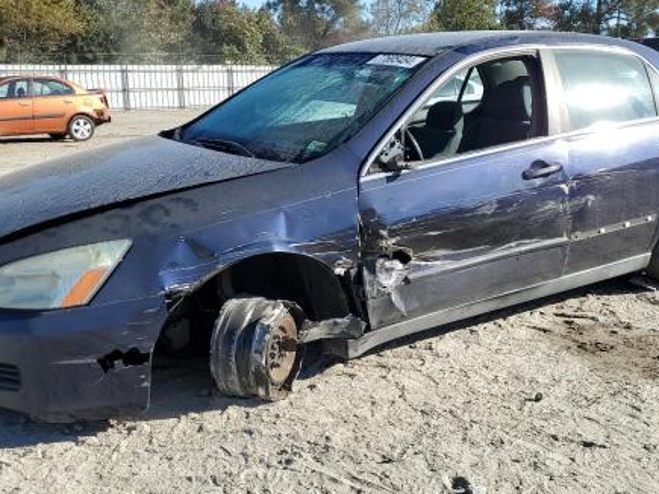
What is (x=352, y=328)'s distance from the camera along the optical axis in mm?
3319

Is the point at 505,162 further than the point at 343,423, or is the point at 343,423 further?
the point at 505,162

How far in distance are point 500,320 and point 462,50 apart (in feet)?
4.85

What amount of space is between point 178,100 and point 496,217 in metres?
30.6

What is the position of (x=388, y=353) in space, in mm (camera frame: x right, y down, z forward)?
(293, 525, 3844)

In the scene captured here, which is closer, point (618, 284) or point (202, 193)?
point (202, 193)

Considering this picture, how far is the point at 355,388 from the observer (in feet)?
11.4

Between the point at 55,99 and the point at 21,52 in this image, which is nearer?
the point at 55,99

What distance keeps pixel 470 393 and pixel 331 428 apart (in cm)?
67

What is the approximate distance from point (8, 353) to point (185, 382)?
900mm

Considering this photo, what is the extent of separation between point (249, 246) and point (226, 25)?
53532mm

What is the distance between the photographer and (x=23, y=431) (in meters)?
3.14

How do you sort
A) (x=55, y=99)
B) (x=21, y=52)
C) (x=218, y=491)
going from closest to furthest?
(x=218, y=491) → (x=55, y=99) → (x=21, y=52)

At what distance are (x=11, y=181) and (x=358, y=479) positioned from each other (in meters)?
2.21

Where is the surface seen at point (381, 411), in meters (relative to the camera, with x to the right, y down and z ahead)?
(0.22, 0.68, 3.25)

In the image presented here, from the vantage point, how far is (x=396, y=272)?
11.1 feet

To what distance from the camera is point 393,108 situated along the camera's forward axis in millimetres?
3518

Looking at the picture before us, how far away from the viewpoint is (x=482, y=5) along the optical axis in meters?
34.6

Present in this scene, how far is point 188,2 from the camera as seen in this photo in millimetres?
61610

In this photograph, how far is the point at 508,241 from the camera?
12.2 feet

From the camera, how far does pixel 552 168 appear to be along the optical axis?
3.85m

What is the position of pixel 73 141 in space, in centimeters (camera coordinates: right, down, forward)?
(-528, -218, 1623)

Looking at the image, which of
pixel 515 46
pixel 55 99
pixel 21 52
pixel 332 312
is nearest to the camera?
pixel 332 312
